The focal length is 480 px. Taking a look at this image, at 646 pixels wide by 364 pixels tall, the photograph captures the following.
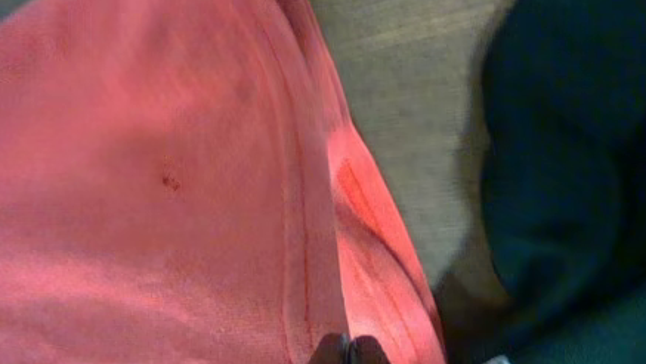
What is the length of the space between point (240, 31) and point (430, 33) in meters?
0.069

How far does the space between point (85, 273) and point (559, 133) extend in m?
0.193

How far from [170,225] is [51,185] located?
2.30 inches

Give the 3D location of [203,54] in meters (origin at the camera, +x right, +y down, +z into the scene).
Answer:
(-0.045, -0.048, 0.184)

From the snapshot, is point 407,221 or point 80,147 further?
point 80,147

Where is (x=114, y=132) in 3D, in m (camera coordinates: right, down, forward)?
(-0.084, -0.020, 0.199)

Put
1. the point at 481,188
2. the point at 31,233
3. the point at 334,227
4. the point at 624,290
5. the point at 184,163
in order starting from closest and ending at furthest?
the point at 624,290, the point at 481,188, the point at 334,227, the point at 184,163, the point at 31,233

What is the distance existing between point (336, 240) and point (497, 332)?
6.2 centimetres

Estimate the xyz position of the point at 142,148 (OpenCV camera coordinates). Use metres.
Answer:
(-0.072, -0.013, 0.197)

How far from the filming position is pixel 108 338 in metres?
0.209

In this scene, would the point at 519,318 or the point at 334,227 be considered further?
the point at 334,227

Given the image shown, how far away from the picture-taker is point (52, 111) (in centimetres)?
20.4

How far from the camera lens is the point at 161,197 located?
0.646 ft

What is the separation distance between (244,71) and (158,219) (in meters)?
0.070

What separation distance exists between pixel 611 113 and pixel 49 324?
23.7 cm

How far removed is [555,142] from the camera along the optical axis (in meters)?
0.141

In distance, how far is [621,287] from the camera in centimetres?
12.8

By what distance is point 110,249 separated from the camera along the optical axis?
20.4 cm

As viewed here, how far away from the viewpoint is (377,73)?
0.166m

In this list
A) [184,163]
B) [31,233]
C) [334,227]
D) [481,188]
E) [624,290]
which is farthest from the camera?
[31,233]

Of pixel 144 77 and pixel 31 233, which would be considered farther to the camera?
pixel 31 233

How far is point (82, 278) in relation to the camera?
0.686ft

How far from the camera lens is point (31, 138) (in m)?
0.208
